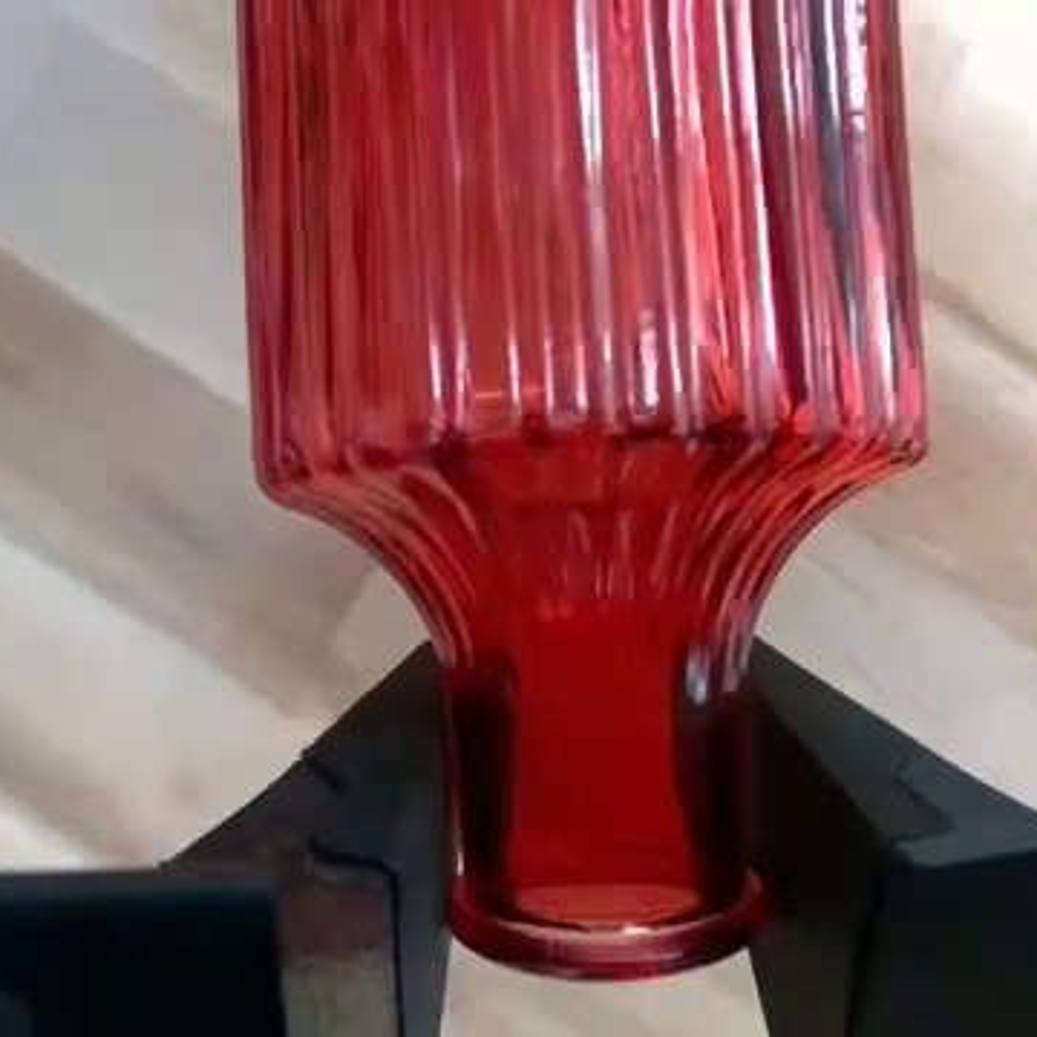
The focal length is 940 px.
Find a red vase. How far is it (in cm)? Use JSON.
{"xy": [580, 433], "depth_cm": 7.3}
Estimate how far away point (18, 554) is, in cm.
17.4
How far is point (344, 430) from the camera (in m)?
0.078
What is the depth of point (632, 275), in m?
0.073
